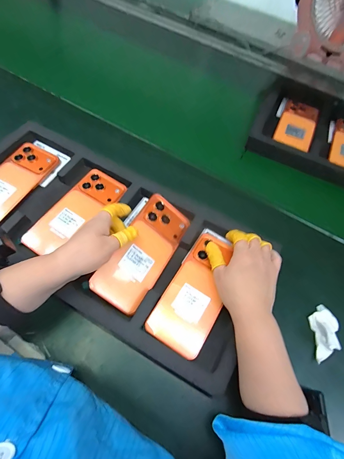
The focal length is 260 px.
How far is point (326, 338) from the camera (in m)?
0.324
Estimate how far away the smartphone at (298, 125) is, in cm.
54.7
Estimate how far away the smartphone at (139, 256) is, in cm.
35.7
